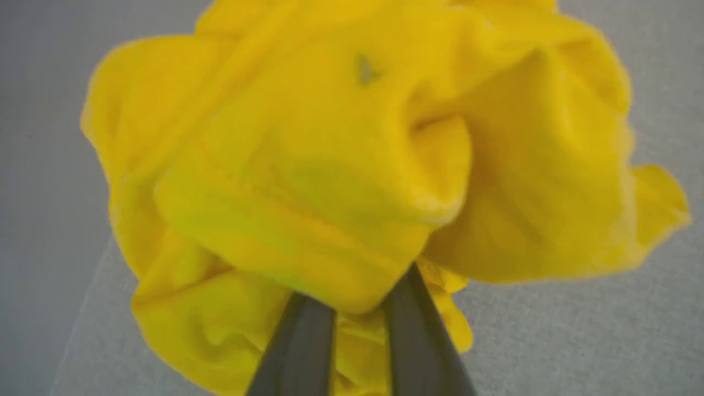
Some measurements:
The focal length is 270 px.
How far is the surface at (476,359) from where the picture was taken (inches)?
About 5 in
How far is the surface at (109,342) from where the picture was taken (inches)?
About 6 in
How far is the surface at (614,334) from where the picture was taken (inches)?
About 5 in
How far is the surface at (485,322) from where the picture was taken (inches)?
About 5 in
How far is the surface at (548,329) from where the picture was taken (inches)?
About 5 in
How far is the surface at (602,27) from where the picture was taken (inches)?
About 6 in
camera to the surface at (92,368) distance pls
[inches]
About 6 in
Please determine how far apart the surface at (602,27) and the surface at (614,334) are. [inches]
About 7 in
